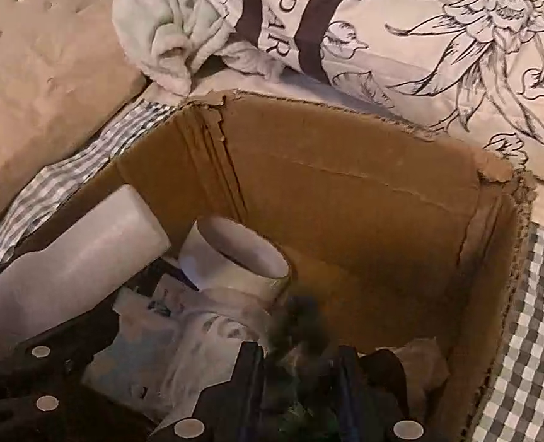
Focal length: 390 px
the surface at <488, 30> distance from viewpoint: 309 mm
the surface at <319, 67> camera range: 423 mm
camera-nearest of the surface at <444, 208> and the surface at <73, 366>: the surface at <73, 366>
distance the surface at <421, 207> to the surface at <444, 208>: 15 mm
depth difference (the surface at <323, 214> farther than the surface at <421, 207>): 60 mm
